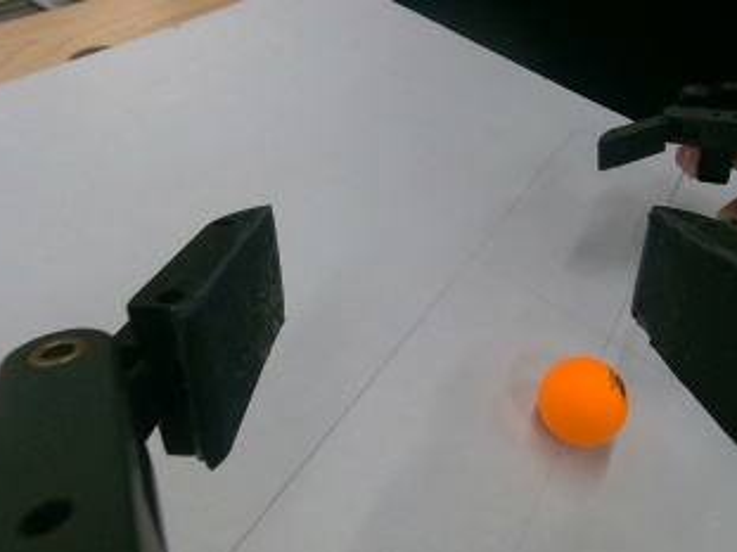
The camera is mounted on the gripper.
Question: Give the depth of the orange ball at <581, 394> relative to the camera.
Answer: Its depth is about 22.3 cm.

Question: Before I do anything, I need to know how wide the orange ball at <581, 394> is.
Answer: Just about 3.8 cm.

